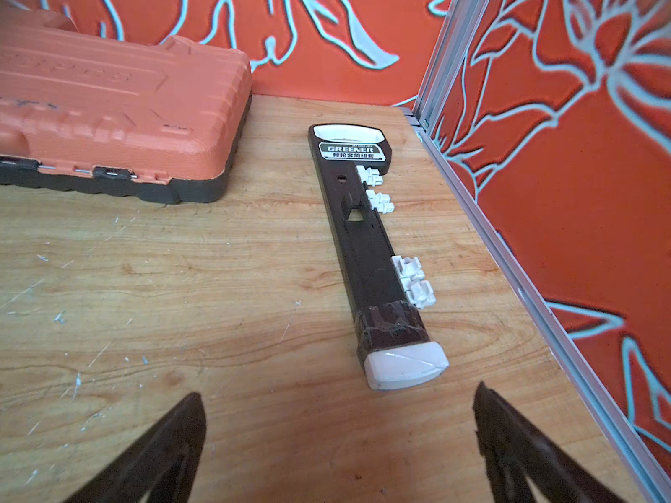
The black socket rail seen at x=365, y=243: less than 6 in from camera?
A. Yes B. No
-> B
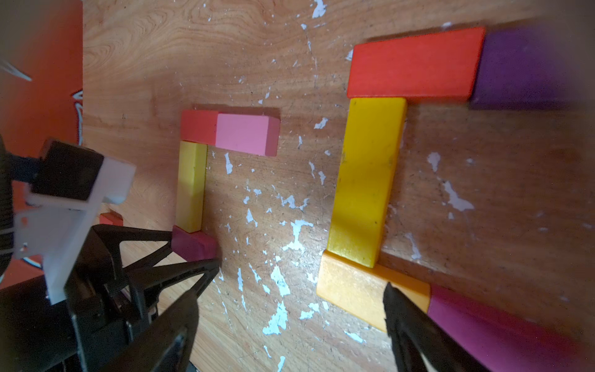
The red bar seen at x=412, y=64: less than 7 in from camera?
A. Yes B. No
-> A
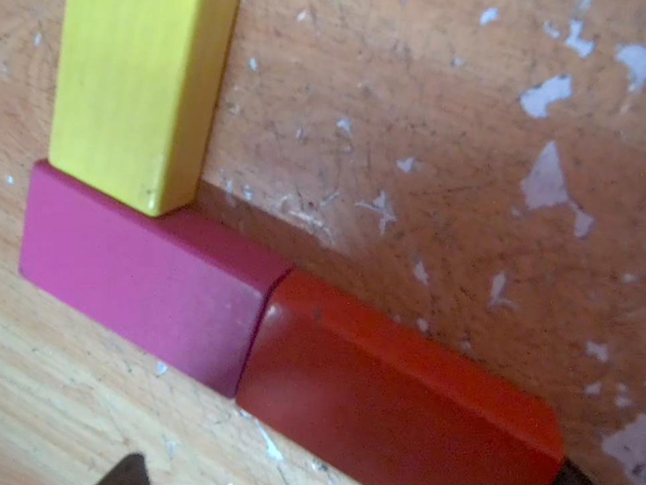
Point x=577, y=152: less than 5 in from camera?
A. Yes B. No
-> A
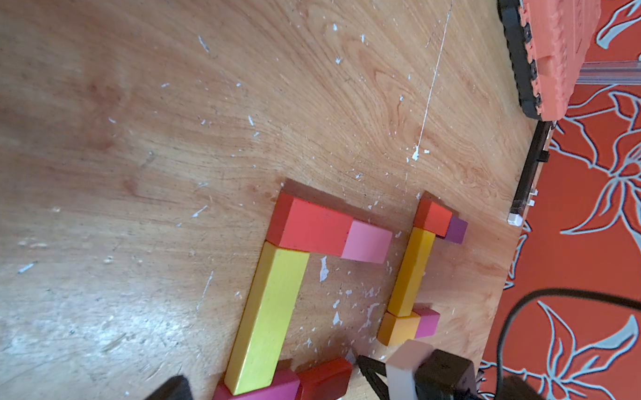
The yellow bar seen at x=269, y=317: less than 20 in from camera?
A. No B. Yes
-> B
